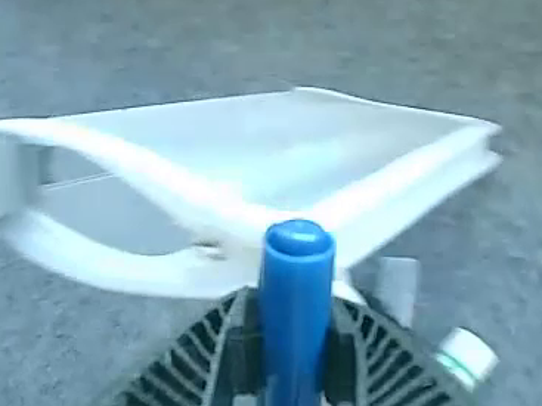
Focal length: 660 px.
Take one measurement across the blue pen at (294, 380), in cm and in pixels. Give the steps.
Real size ≈ 1.1 cm
Endpoints: (265, 378), (323, 382)
Apparent size = √((323 − 265)² + (382 − 378)²) = 58 px
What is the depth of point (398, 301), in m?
0.300
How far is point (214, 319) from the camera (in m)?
0.121
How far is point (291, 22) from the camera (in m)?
0.453
